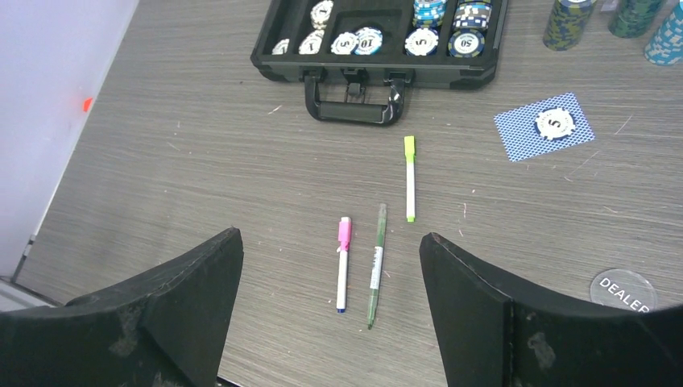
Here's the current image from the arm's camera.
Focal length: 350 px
### How far ahead of your fingertips is the green pen @ 382,205, counting only the way the gripper faces?
~7.3 in

### To grab the green pen @ 382,205, do I steer left or right?
right

